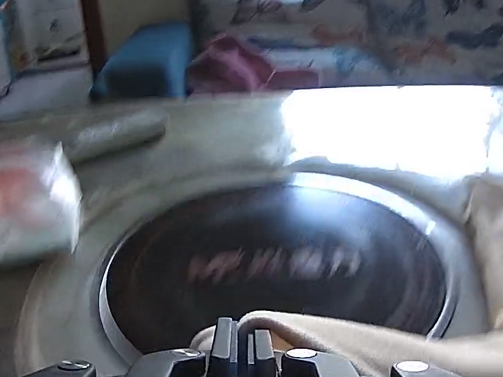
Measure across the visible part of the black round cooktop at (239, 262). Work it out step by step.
Physical size ≈ 22.7 cm
Edge pixels: (105, 271), (434, 249)
Apparent size = sqrt((434 - 105)^2 + (271 - 249)^2) = 330 px
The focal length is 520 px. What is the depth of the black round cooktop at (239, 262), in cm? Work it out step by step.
Depth = focal length * physical size / apparent size = 520 * 22.7 / 330 = 35.8 cm
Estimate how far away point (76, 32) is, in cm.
392.1
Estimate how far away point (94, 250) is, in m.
0.362
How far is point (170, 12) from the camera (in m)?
1.936
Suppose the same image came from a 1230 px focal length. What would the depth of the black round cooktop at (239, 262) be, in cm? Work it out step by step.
Depth = focal length * physical size / apparent size = 1230 * 22.7 / 330 = 84.6 cm
